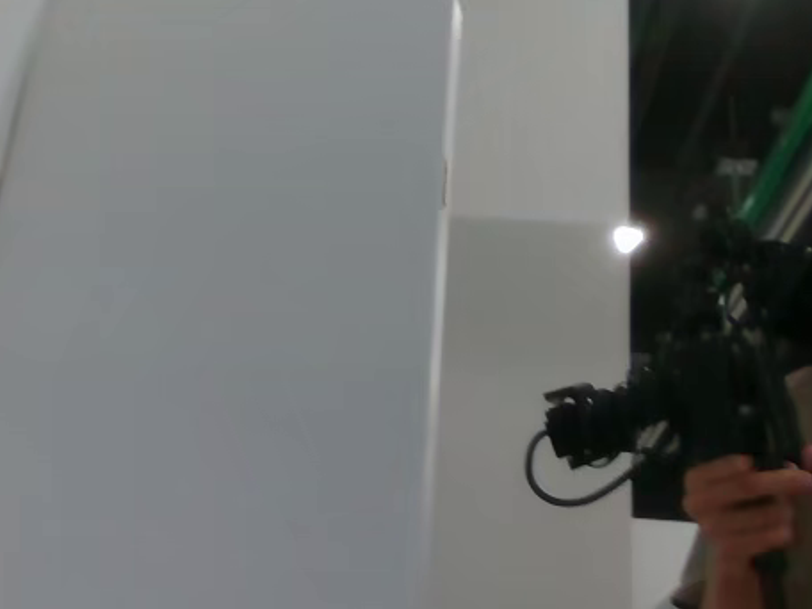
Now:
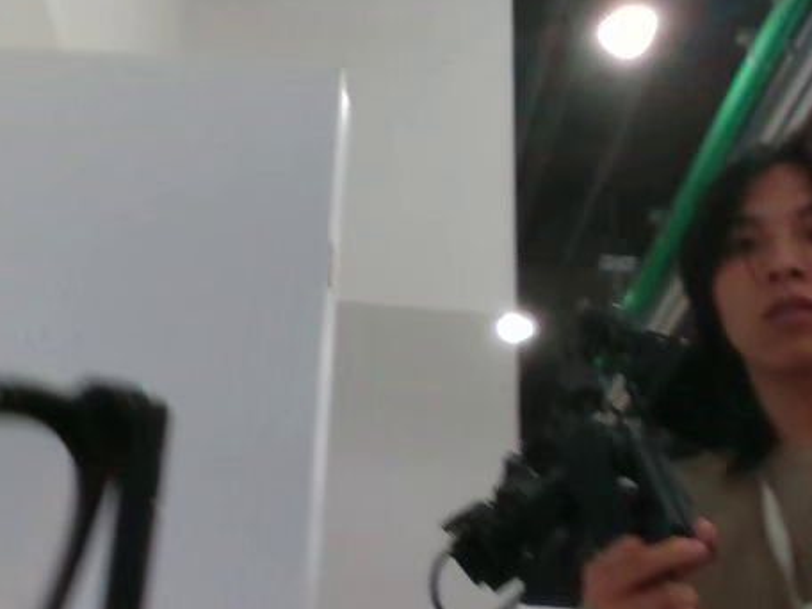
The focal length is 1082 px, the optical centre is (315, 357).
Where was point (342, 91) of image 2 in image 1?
[455, 5]
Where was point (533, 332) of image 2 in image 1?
[646, 239]
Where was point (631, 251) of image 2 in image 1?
[751, 154]
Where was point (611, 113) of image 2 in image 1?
[732, 7]
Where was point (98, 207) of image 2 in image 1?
[216, 133]
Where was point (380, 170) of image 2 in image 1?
[488, 79]
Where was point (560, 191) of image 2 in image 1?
[676, 92]
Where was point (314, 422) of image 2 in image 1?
[431, 340]
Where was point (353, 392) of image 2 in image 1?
[463, 308]
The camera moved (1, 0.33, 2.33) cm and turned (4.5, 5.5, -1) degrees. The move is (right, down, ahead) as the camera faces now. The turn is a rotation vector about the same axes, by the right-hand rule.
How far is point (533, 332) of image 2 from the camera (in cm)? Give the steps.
Same point in image 1: (646, 239)
Lens distortion: small
With the camera's turn undone = (646, 239) rotated by (-4.5, -5.5, 1) degrees = (535, 331)
Disparity in x = 535 - 533 = 2 px, too small to triangulate
Depth: about 458.5 cm
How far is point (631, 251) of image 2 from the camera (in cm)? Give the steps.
Same point in image 1: (751, 154)
Lens distortion: small
With the camera's turn undone = (751, 154) rotated by (-4.5, -5.5, 1) degrees = (633, 252)
Disparity in x = 633 - 631 = 2 px, too small to triangulate
Depth: about 432.7 cm
